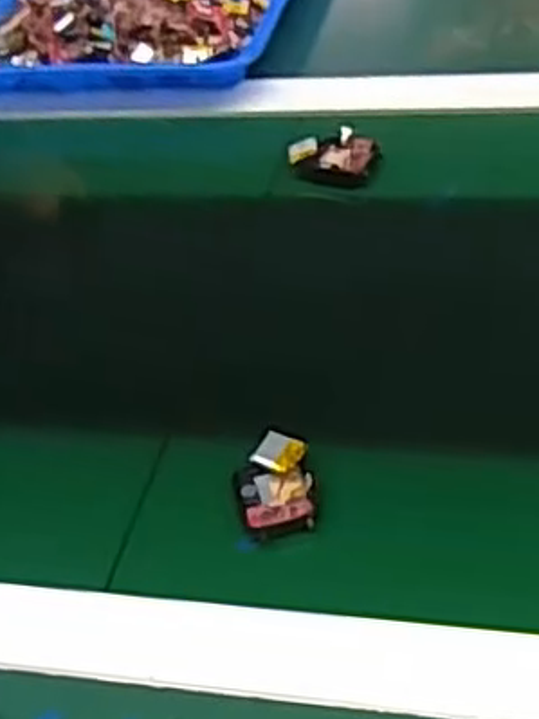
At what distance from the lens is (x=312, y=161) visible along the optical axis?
676 mm

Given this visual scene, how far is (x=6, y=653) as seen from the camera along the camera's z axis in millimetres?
472

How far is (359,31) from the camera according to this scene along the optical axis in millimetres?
839

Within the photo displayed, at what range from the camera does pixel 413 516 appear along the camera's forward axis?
62.4 centimetres

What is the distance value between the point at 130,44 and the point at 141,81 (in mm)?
31

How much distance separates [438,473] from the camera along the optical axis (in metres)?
0.623

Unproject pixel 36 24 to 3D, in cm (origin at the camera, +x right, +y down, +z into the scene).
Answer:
(-16.9, -24.6, 81.2)

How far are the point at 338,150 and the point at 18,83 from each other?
268 mm

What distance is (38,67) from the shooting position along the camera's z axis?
79.9cm

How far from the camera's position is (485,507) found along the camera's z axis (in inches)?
24.47

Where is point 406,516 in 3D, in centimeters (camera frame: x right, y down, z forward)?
(8.4, 9.6, 62.4)

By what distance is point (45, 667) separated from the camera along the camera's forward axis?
1.477 feet

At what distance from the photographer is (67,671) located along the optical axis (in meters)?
0.447

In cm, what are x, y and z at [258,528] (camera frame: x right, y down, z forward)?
(-0.4, 7.8, 47.4)
